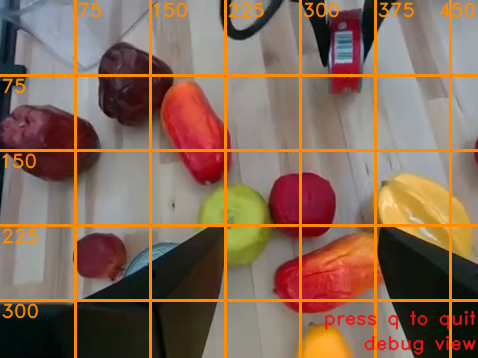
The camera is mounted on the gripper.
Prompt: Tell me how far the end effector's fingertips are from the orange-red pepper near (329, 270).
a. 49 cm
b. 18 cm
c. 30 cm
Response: b

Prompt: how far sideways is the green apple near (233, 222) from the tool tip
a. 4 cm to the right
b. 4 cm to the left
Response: b

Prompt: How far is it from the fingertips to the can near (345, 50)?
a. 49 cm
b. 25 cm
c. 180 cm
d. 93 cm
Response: b

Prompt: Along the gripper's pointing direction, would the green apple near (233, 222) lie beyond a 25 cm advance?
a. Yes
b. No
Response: b

